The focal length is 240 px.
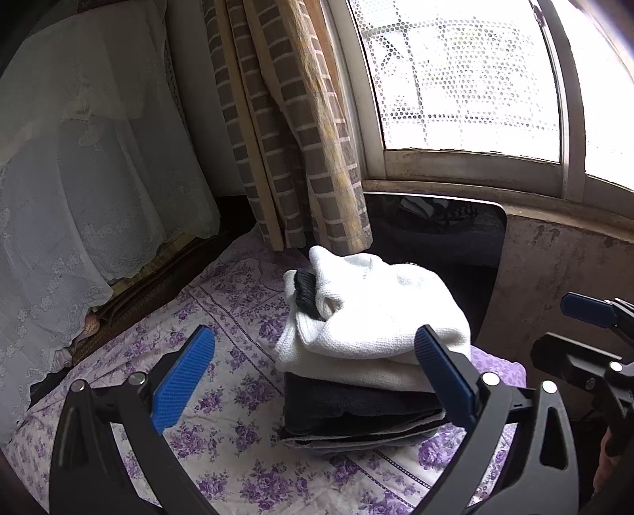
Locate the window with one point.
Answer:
(468,79)

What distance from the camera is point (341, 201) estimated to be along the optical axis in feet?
1.328

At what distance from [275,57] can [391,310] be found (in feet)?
1.353

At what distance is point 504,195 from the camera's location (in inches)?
14.98

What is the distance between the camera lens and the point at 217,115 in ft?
1.839

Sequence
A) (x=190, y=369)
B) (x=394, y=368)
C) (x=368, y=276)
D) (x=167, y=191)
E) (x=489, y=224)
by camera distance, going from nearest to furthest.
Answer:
(x=190, y=369)
(x=394, y=368)
(x=368, y=276)
(x=489, y=224)
(x=167, y=191)

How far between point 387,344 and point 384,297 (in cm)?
7.7

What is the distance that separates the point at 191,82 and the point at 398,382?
871 mm

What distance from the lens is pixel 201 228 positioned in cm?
72.5

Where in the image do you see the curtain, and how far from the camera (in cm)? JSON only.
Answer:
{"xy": [300, 138], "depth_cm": 36.6}

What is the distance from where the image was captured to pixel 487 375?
6.2 centimetres

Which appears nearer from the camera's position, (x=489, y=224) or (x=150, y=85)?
(x=489, y=224)

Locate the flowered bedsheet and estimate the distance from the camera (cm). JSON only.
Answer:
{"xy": [222, 317], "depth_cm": 48.6}

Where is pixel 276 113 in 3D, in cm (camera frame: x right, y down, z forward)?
(-6.9, -26.9, 38.4)

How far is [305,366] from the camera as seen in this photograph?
16.6 cm

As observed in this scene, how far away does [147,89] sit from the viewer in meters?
0.485

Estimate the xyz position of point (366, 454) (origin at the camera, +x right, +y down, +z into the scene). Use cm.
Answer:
(6.8, 25.4, 24.0)

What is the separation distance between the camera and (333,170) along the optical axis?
14.89 inches

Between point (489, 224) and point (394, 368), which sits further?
point (489, 224)

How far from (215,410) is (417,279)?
1.236ft
